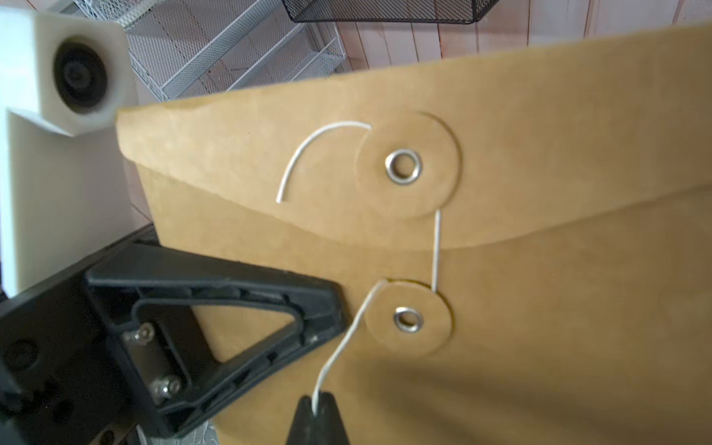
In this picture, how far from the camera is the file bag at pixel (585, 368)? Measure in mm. The distance between the lens and the file bag at pixel (585, 368) is 86mm.
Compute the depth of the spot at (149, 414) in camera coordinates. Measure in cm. In this image, the depth of the spot at (149, 414) is roughly 10.8cm.
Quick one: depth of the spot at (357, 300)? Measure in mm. The spot at (357, 300) is at a depth of 96mm.
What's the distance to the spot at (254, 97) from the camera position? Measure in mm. Relative to the camera, the spot at (254, 97) sits at a depth of 81mm.
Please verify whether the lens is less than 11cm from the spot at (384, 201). Yep
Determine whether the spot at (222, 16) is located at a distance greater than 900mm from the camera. Nope
